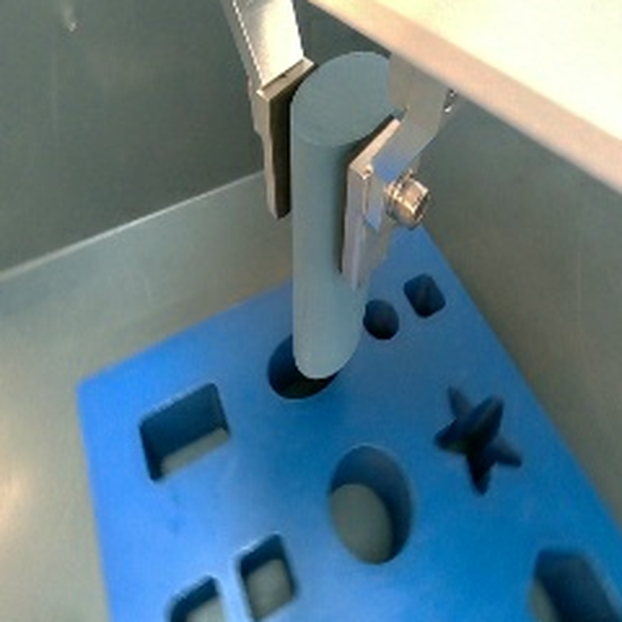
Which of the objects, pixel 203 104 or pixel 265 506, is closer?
pixel 265 506

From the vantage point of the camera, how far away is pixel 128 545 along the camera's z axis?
183 millimetres

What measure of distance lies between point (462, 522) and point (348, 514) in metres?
0.069

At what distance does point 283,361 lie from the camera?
9.64 inches

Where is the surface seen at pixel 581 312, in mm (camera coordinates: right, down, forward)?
(172, 1, 258)

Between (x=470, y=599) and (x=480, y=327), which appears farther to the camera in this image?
(x=480, y=327)

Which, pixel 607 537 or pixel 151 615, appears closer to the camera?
pixel 151 615

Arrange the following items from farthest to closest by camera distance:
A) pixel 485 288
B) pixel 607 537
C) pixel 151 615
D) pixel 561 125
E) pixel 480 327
pixel 485 288, pixel 480 327, pixel 607 537, pixel 151 615, pixel 561 125

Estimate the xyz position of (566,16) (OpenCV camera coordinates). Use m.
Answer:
(0.039, -0.034, 0.062)

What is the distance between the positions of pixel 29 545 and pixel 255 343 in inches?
6.04

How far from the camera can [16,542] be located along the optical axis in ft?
0.735

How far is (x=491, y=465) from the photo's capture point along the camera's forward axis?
0.230m

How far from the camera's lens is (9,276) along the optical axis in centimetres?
30.2

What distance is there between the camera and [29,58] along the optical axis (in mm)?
253

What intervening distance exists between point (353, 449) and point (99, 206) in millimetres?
245

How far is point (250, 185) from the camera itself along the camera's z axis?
0.359m

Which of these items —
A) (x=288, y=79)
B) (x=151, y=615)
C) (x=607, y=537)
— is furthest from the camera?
(x=607, y=537)

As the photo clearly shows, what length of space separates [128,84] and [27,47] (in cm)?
6.0

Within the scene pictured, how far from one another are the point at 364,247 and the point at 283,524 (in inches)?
4.49

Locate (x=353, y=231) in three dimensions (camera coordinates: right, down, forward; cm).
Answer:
(1.3, -1.8, 12.6)

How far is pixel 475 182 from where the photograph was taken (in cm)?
30.9

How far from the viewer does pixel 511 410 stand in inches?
8.83

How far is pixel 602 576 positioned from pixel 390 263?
0.163m
